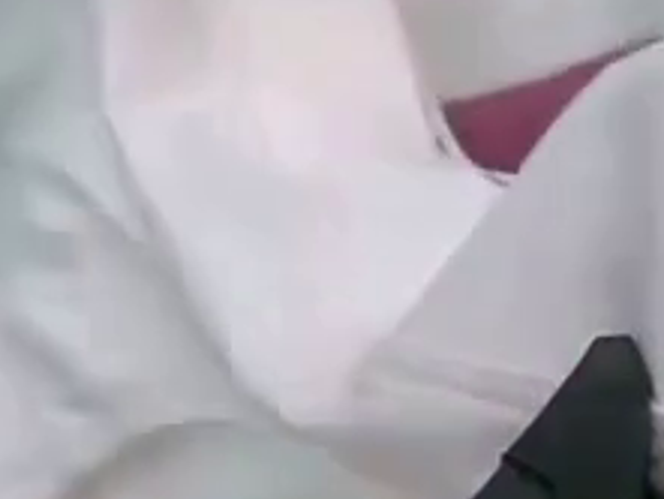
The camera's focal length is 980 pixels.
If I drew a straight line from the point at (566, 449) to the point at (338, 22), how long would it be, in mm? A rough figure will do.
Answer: 214 millimetres
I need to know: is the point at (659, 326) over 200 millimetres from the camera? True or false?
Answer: False
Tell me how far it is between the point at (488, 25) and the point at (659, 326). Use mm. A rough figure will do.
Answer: 216 millimetres
